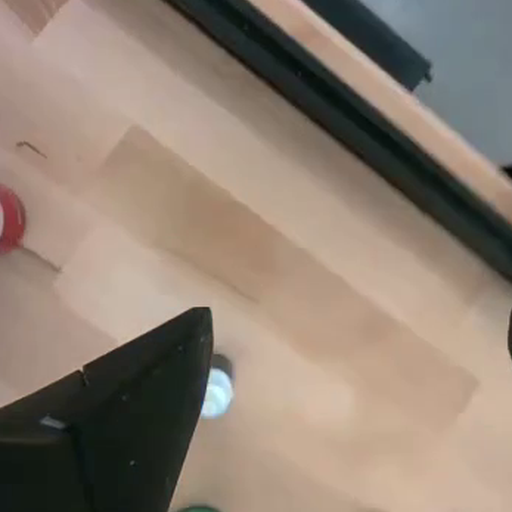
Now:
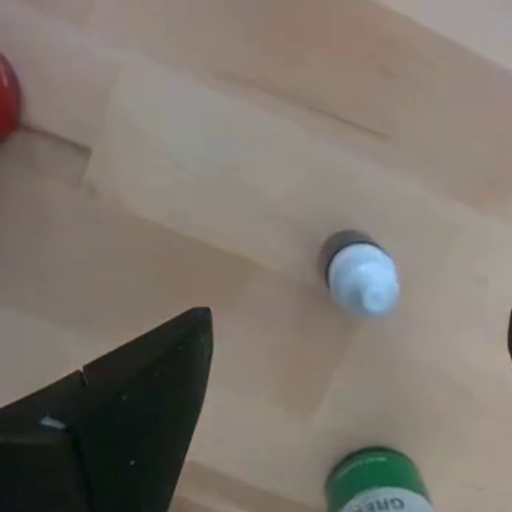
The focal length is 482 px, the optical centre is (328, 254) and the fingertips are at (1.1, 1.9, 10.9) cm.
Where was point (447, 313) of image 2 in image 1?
[274, 421]
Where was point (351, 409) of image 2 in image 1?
[191, 479]
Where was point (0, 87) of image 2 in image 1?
[16, 225]
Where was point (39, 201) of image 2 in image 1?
[19, 296]
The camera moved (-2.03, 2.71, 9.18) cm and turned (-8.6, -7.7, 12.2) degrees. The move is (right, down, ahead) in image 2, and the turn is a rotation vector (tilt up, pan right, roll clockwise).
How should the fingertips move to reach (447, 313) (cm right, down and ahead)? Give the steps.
In image 1: (274, 421)
Lens distortion: small
Corrected for the turn = (274, 421) rotated by (8.6, 7.7, -12.2) degrees = (367, 344)
Parallax in x = 367 - 447 = -80 px
Pixels from centre = 367 - 328 = 39 px
Depth = (focal length * move right - pixels from centre * move ahead) / parallax = (482 * (-2.03) - 39 * 9.18) / (-80) = (-978.46 - 358.02) / (-80) = -1336.48 / (-80) = 16.7 cm
Right of the camera = (x - centre x) * depth / focal length = (447 - 328) * 16.7 / 482 = 4.1 cm
Down from the camera = (y - centre y) * depth / focal length = (313 - 254) * 16.7 / 482 = 2.0 cm
From the fingertips = (right, down, depth) - fingertips = (4.1, 2.0, 16.7) - (1.1, 1.9, 10.9) = (3.0, 0.1, 5.8) cm
Between the fingers? no
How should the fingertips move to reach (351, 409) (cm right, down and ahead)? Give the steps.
In image 1: (191, 479)
Lens distortion: small
Corrected for the turn = (191, 479) rotated by (8.6, 7.7, -12.2) degrees = (303, 408)
Parallax in x = 303 - 351 = -48 px
Pixels from centre = 303 - 328 = -25 px
Depth = (focal length * move right - pixels from centre * move ahead) / parallax = (482 * (-2.03) - (-25) * 9.18) / (-48) = (-978.46 - (-229.5)) / (-48) = -748.96 / (-48) = 15.6 cm
Right of the camera = (x - centre x) * depth / focal length = (351 - 328) * 15.6 / 482 = 0.7 cm
Down from the camera = (y - centre y) * depth / focal length = (409 - 254) * 15.6 / 482 = 5.0 cm
From the fingertips = (right, down, depth) - fingertips = (0.7, 5.0, 15.6) - (1.1, 1.9, 10.9) = (-0.4, 3.1, 4.7) cm
Between the fingers? no
